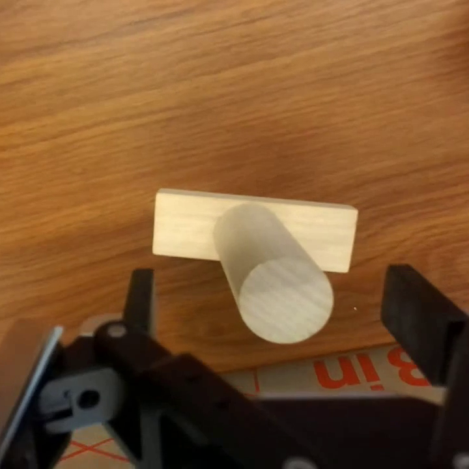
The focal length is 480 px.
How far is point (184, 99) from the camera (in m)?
0.25
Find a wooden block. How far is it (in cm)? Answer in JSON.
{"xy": [320, 223], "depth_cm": 21.0}
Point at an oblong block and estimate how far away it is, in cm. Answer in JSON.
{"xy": [280, 285], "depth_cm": 15.6}
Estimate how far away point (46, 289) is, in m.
0.28
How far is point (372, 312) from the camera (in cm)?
26.5
